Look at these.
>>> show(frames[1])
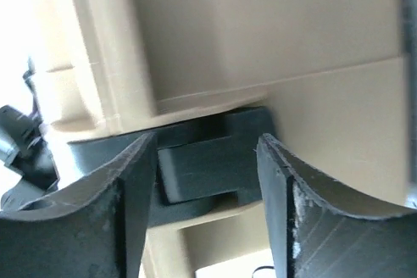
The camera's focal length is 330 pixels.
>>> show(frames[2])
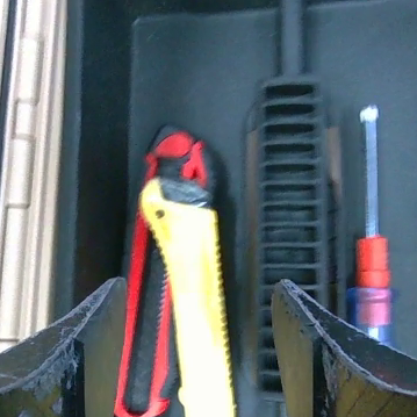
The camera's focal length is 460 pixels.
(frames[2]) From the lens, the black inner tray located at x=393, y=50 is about 219 mm away.
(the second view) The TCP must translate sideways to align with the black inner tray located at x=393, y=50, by 95 mm right.
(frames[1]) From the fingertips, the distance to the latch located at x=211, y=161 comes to 23 mm.
